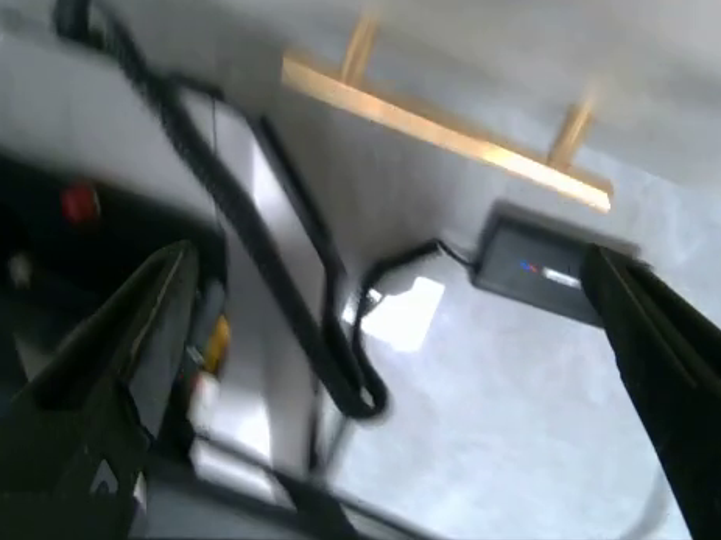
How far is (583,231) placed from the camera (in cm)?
68.7

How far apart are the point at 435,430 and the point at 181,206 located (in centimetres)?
59.0

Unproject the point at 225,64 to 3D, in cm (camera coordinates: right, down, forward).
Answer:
(-17.4, -26.3, 64.6)

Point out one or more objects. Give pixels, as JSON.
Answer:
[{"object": "brass bar handle", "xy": [449, 133]}]

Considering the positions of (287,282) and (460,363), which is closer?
(287,282)

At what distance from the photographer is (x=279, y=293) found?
42.9 centimetres

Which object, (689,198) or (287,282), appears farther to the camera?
(689,198)

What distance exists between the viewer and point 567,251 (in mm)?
682

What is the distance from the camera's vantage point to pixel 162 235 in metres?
0.429

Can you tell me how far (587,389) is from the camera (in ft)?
2.536

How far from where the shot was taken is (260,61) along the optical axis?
641mm

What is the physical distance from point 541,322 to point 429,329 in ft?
0.531

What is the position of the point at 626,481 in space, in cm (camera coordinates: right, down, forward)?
(44.1, 35.2, 83.5)

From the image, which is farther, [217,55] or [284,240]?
[217,55]

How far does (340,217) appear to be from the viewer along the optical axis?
699mm

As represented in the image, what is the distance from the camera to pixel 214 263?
1.440 feet

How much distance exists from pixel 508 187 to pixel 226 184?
41.5 centimetres

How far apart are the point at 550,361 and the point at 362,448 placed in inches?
13.63
